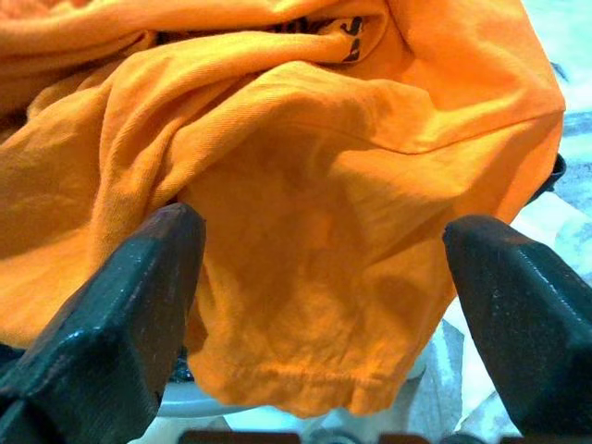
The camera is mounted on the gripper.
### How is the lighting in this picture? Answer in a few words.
Bright, with washed-out highlights.

### What's the 3D distance the orange shirt at (314,166) to the spot at pixel (450,119)? (in m) Number only.
0.056

### Measure the straight-line distance from the spot at pixel (149,395) to the spot at pixel (24,90). (in m) Number only.
0.133

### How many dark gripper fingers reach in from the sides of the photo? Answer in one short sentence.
There are two dark gripper fingers.

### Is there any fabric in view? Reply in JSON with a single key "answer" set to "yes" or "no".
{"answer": "yes"}

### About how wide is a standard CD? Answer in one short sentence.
A standard CD is about 12 centimetres across.

### Which has more distance from the camera: the orange shirt at (314,166) or the spot at pixel (145,289)?
orange shirt at (314,166)

